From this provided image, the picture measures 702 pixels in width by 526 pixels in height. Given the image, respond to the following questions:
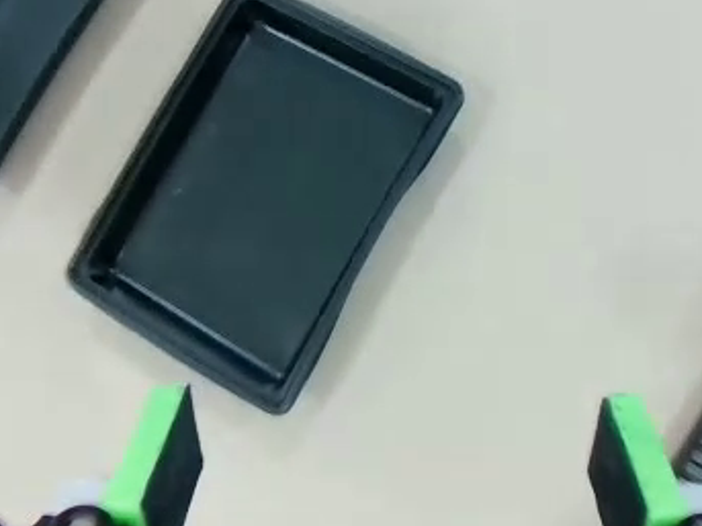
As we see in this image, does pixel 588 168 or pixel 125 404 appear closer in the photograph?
pixel 588 168

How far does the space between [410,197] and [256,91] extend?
10.3 cm

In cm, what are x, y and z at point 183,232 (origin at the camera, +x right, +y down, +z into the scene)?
(-9.2, -1.6, 39.6)

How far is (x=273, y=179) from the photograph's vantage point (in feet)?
1.280

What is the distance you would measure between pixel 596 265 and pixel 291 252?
161mm

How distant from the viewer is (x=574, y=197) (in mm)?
371

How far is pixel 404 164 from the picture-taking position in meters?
0.379

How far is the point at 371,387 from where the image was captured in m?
0.381

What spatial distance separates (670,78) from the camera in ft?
1.200

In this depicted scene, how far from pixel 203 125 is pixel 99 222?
0.078 metres

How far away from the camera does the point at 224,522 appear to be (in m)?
0.390

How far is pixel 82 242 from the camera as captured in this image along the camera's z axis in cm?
37.0

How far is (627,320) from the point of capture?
1.199 feet

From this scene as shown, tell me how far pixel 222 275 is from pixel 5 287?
0.141 meters

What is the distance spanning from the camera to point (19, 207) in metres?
0.411

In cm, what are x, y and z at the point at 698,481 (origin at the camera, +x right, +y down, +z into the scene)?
(17.8, 11.6, 33.9)

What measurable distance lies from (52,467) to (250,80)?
256 mm

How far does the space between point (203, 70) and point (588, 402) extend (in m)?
0.268

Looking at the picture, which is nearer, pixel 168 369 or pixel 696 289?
pixel 696 289

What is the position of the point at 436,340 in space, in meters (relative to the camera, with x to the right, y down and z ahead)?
(0.044, 0.041, 0.378)
